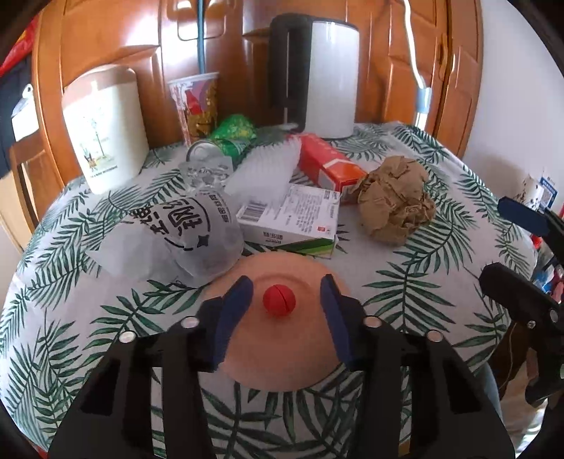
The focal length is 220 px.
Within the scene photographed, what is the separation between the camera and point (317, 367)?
0.324ft

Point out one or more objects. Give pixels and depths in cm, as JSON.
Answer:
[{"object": "red knob", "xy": [280, 299], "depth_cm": 11.0}, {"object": "white kettle", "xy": [317, 73], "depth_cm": 27.9}, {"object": "red box", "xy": [327, 165], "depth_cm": 21.2}, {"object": "green can", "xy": [225, 141], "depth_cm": 22.7}, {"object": "grey plastic bag", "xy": [197, 232], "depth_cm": 11.1}, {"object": "paper cup", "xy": [196, 102], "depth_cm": 27.1}]

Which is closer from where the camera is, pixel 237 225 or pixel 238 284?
pixel 238 284

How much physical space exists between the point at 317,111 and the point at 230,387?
378 mm

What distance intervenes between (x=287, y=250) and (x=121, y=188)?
0.27 metres

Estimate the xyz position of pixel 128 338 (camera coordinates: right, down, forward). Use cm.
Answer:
(-5.8, 4.1, 6.1)

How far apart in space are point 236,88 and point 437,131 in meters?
0.73

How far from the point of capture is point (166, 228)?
0.10 meters

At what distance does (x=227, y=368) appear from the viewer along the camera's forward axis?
98 mm

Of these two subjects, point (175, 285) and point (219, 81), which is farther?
point (219, 81)

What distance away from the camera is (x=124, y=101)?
206 millimetres

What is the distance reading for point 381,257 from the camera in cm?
16.2

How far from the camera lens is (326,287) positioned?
4.14 inches

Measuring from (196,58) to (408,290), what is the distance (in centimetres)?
46.2

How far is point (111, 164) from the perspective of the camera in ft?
0.74

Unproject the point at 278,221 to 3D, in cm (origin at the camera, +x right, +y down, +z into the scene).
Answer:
(-0.1, -0.7, 16.1)

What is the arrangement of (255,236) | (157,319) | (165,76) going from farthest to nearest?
(165,76), (255,236), (157,319)

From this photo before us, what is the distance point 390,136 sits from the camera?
38.7 cm
